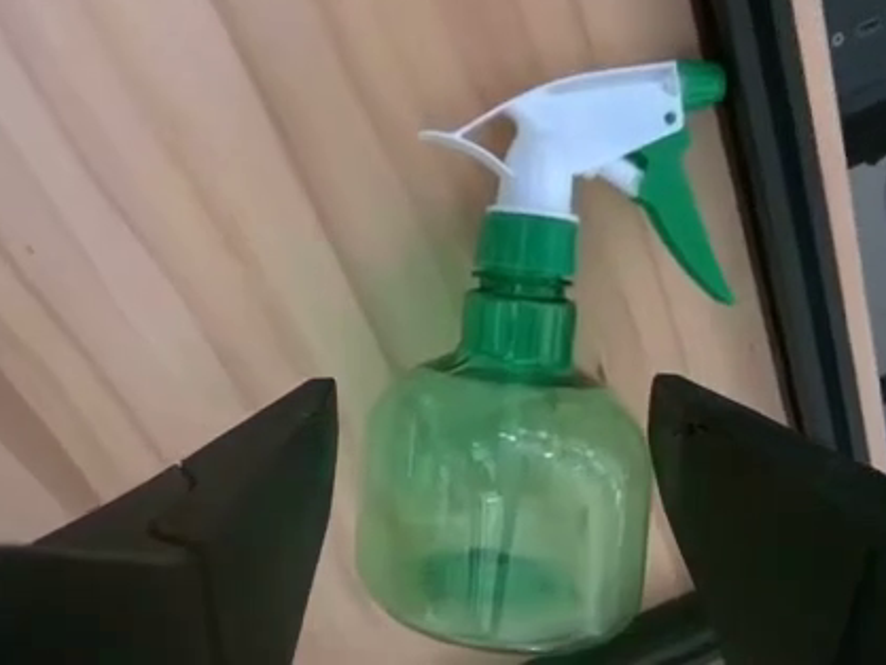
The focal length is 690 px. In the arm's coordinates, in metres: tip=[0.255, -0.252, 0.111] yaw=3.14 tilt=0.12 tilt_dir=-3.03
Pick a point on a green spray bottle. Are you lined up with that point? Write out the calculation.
Green spray bottle: at (507, 462)
Spot straight below the gripper: (420, 219)
Gap right in the image ~ 0.016 m
Gap up in the image ~ -0.051 m
Image right, in the arm's axes = (cos(yaw), sin(yaw)) = (cos(3.14), sin(3.14)) = (-1.000, 0.002)
Image up, in the arm's axes = (-sin(yaw), cos(yaw)) = (-0.002, -1.000)
Move = gap right * image right + gap up * image up = 0.016 * (-1.000, 0.002) + (-0.051) * (-0.002, -1.000) = (-0.016, 0.051) m
Target = tip + move = (0.255, -0.252) + (-0.016, 0.051) = (0.239, -0.201) m
Length of the move = sqrt((-0.016)**2 + 0.051**2) = 0.053 m
Lined up (within 0.02 m)? 0.053 >= 0.02, so no
